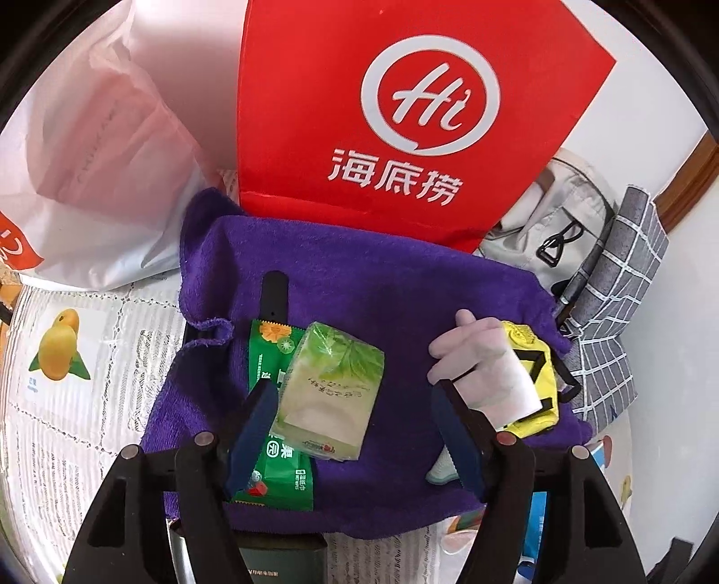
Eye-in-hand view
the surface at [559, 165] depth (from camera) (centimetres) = 18.1
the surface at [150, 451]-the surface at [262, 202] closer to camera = surface at [150, 451]
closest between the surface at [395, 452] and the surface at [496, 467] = surface at [496, 467]
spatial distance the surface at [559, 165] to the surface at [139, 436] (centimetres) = 41.4
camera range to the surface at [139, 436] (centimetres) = 13.3
